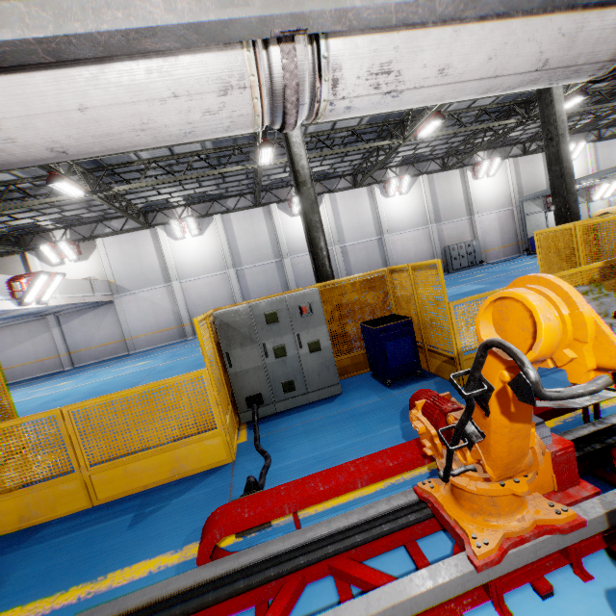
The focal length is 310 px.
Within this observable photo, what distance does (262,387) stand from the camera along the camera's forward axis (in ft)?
19.6

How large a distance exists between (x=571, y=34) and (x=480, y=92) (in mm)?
420

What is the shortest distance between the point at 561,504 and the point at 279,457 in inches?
130

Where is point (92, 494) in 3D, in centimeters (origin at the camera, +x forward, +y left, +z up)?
(436, 304, -264)

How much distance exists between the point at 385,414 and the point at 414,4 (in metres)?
4.90

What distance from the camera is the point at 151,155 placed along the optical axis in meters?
13.6

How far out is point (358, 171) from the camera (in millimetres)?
22156

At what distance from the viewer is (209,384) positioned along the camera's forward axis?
4.55 metres

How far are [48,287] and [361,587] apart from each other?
16.4 m

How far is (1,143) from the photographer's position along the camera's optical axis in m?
1.18

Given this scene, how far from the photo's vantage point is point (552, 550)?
2.12 m

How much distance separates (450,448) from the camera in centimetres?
180

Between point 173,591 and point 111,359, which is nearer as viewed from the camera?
point 173,591

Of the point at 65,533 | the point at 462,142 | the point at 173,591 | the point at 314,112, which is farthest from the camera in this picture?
the point at 462,142

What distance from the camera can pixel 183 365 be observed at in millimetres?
12961

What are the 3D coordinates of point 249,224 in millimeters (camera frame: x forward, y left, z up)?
(22156, 4189, 5989)

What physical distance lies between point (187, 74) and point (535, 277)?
163cm

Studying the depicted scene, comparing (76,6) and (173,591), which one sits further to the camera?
(173,591)

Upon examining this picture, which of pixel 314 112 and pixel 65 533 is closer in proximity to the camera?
pixel 314 112

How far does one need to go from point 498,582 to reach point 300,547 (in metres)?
1.46

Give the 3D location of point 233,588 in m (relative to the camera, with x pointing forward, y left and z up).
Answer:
(2.35, 0.57, -2.14)

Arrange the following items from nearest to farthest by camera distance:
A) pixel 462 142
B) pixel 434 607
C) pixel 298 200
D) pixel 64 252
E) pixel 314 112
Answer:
1. pixel 314 112
2. pixel 434 607
3. pixel 298 200
4. pixel 64 252
5. pixel 462 142

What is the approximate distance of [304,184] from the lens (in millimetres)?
7461
